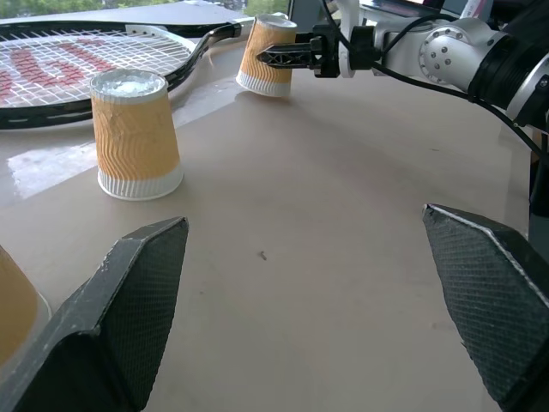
distant one of point (409, 338), point (160, 357): point (409, 338)
point (506, 335) distance from point (117, 194): 27.4 cm
camera-nearest of point (506, 335) and point (117, 194): point (506, 335)
